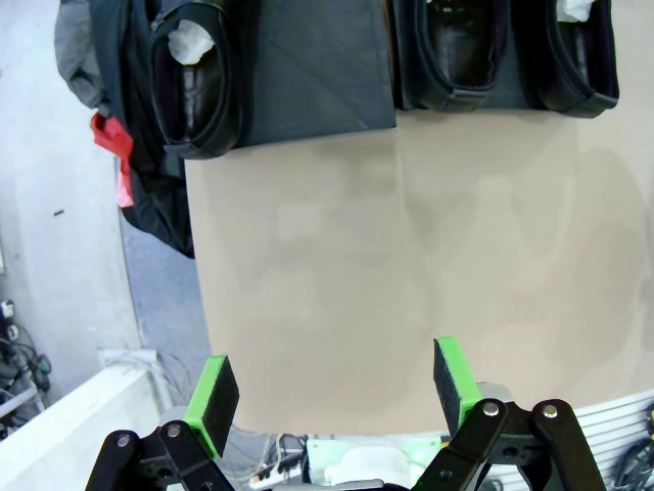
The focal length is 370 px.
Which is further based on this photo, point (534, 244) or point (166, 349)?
point (166, 349)

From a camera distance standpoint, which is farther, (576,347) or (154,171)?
(154,171)

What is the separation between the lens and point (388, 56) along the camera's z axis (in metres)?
0.307

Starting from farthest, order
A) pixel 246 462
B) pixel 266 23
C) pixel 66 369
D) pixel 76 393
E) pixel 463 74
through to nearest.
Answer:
pixel 66 369
pixel 246 462
pixel 76 393
pixel 266 23
pixel 463 74

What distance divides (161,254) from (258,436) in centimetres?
89.2

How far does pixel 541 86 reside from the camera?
27.0cm

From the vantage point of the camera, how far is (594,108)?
0.228 metres

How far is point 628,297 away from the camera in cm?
37.8

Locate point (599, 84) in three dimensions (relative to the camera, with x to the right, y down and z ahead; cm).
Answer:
(23.3, -14.5, 23.8)

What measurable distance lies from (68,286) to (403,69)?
1905 mm

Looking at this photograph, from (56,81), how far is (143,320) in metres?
1.321

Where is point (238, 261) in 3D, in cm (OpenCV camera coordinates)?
(-11.1, 1.1, 43.6)

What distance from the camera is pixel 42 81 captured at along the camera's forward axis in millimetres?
1401

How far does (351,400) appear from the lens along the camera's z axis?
1.473 feet

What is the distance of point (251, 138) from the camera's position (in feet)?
1.143

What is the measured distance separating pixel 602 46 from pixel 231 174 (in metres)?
0.412

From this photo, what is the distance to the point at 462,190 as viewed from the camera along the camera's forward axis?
15.31 inches

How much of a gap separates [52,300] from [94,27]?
1.618 metres

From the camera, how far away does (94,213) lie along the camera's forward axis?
1456 mm

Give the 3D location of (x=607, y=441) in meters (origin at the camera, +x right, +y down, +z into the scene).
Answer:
(0.584, 0.400, 0.551)

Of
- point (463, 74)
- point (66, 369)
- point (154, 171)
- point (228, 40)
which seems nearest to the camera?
point (228, 40)

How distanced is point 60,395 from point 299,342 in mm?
2229

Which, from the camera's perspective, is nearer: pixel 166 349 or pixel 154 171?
pixel 154 171
